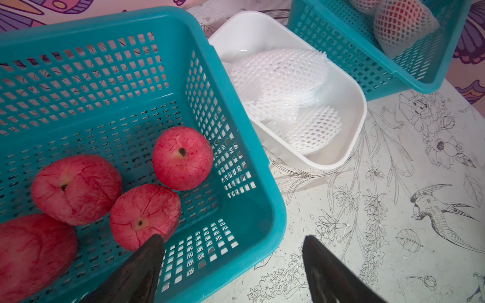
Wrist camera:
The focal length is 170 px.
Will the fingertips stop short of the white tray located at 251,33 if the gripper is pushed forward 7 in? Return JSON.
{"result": true}
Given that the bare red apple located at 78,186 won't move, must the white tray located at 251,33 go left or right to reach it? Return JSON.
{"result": "left"}
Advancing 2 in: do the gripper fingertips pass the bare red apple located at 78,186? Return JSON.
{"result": false}
